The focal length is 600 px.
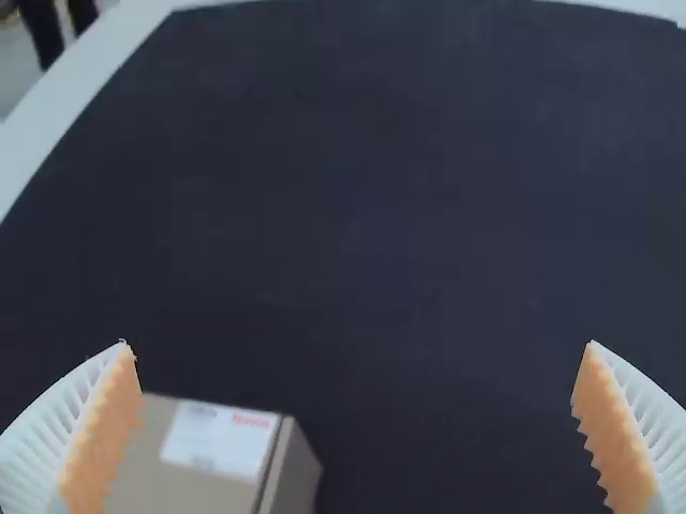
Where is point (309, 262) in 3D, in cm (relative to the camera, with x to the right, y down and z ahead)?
(-3.9, -0.7, 55.3)

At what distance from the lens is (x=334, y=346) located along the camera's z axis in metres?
0.491

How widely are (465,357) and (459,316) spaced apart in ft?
0.131

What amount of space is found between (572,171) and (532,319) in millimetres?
192

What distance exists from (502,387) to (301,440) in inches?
6.46

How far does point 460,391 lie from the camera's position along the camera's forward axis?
0.443m

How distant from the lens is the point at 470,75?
706mm

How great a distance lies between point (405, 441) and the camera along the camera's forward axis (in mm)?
425

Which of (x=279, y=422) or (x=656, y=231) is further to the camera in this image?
(x=656, y=231)

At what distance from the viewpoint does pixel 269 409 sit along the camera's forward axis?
46.2cm

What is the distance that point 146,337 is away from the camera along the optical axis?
53.1cm

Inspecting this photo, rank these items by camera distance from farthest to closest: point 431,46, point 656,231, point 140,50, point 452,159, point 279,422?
point 140,50 → point 431,46 → point 452,159 → point 656,231 → point 279,422

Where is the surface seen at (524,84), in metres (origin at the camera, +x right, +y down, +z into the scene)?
(0.217, -0.233, 0.678)

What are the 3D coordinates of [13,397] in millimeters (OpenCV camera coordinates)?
(-356, 135, 510)

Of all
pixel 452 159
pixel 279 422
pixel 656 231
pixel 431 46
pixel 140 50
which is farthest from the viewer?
pixel 140 50

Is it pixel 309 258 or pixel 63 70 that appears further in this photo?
pixel 63 70

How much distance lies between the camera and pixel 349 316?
507mm

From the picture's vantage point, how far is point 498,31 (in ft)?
2.528

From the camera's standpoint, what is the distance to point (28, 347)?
21.67 inches

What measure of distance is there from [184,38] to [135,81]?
0.447 ft

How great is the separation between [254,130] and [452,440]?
1.505 feet

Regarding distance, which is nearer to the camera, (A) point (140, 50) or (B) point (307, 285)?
(B) point (307, 285)

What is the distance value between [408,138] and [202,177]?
0.242 m
